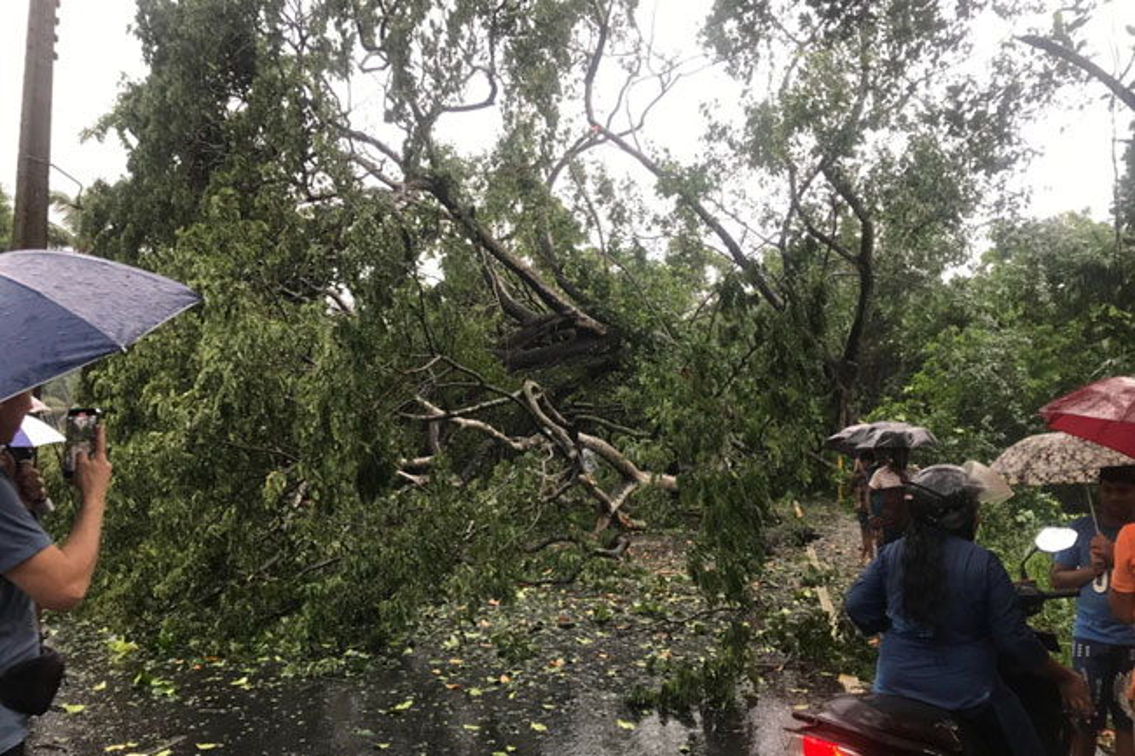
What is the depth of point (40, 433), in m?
4.871
